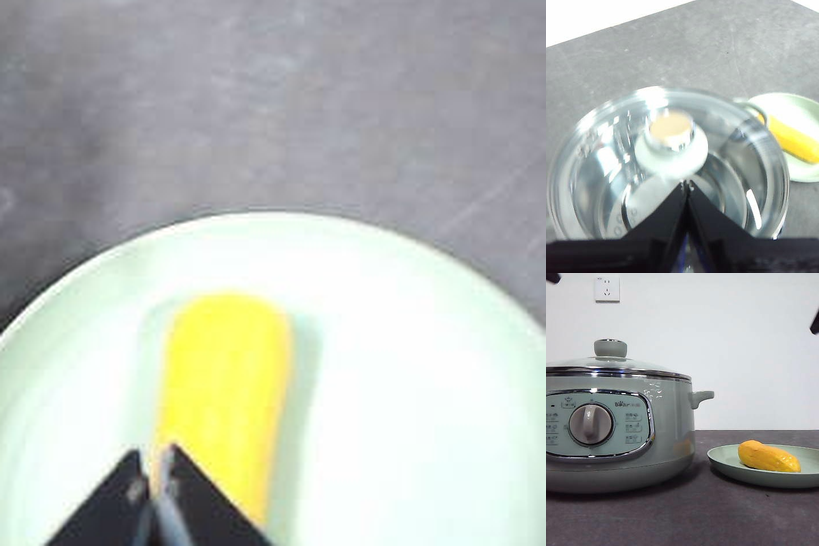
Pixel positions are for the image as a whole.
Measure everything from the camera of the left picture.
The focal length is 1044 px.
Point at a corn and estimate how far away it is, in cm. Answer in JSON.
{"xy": [219, 393], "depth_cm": 31.2}
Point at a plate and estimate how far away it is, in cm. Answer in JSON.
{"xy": [440, 465], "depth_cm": 32.7}
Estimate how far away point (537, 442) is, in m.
0.320
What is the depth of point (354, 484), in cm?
32.8
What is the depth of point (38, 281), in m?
0.393
